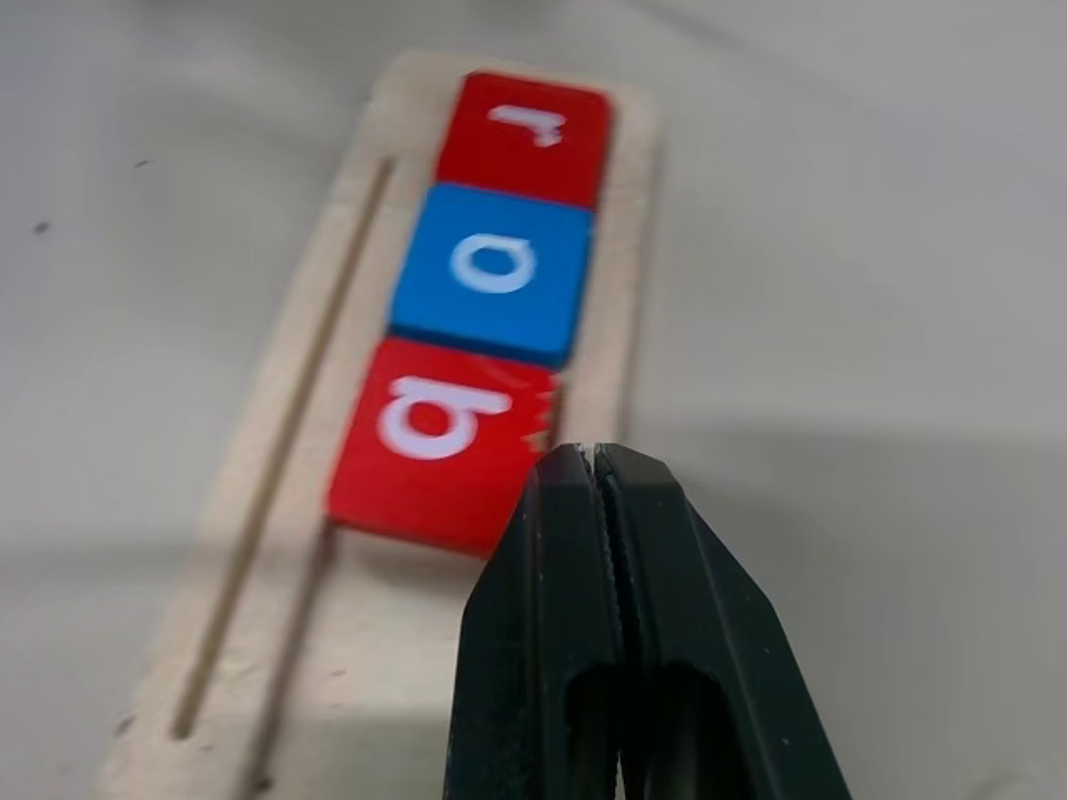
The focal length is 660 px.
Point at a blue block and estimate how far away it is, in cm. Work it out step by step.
Position in the image: (494, 267)
Edges: (406, 255), (581, 291)
Size in the image = sqrt((581 - 406)^2 + (291 - 255)^2) = 179 px
Physical size ≈ 3.0 cm
Distance = focal length * physical size / size in the image = 660 * 3.0 / 179 = 11.1 cm
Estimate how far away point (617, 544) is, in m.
0.071
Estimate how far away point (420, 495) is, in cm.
9.5
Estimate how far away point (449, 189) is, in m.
0.119
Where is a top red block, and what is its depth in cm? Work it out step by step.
Position in the image: (524, 137)
Edges: (450, 123), (605, 152)
Size in the image = sqrt((605 - 450)^2 + (152 - 123)^2) = 158 px
Physical size ≈ 3.1 cm
Distance = focal length * physical size / size in the image = 660 * 3.1 / 158 = 12.9 cm
